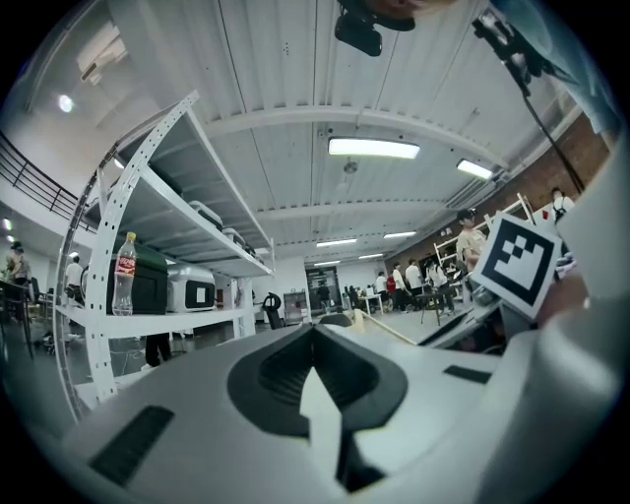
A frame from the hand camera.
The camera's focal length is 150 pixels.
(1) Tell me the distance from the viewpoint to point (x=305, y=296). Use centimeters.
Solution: 517.5 cm
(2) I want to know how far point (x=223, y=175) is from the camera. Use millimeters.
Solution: 795 mm
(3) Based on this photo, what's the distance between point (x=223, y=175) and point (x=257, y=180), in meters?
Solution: 1.524 m
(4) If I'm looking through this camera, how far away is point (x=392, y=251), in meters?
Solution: 4.961 m
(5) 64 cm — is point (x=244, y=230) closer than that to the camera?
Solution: no
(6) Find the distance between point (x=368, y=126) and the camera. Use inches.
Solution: 57.1 in
